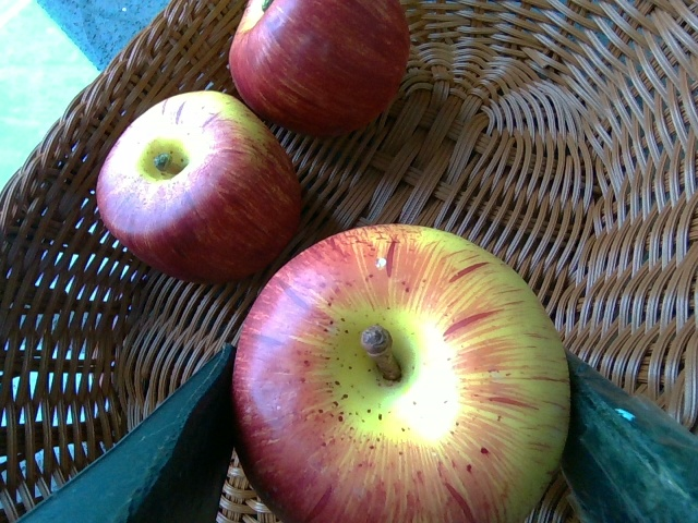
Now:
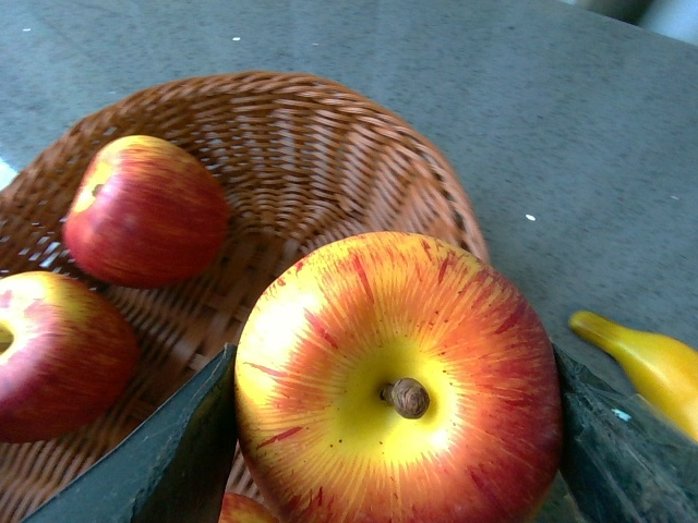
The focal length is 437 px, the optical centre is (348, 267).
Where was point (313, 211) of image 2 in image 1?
[495, 69]
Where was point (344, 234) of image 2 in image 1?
[535, 97]
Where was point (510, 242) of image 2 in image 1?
out of view
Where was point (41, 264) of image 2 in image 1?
hidden
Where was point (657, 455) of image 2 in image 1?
on the gripper
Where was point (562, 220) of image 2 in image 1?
out of view
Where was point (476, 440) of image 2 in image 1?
moved
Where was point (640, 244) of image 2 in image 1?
out of view
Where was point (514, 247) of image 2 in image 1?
out of view
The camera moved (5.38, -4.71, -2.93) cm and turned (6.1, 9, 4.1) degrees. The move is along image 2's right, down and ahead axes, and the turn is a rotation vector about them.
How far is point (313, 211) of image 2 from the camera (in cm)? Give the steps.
Same point in image 1: (495, 69)
Lens distortion: small
Corrected for the turn = (495, 69) rotated by (-6.1, -9, -4.1) degrees = (406, 122)
Parallax in x = 406 - 313 = 93 px
Pixels from centre = 406 - 348 = 58 px
Depth = (focal length * move right - pixels from centre * move ahead) / parallax = (437 * 5.38 - 58 * (-2.93)) / 93 = (2351.06 - (-169.94)) / 93 = 2521 / 93 = 27.1 cm
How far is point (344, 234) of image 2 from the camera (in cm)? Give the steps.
Same point in image 1: (535, 97)
Lens distortion: small
Corrected for the turn = (535, 97) rotated by (-6.1, -9, -4.1) degrees = (444, 146)
Parallax in x = 444 - 344 = 100 px
Pixels from centre = 444 - 348 = 96 px
Depth = (focal length * move right - pixels from centre * move ahead) / parallax = (437 * 5.38 - 96 * (-2.93)) / 100 = (2351.06 - (-281.28)) / 100 = 2632.34 / 100 = 26.3 cm
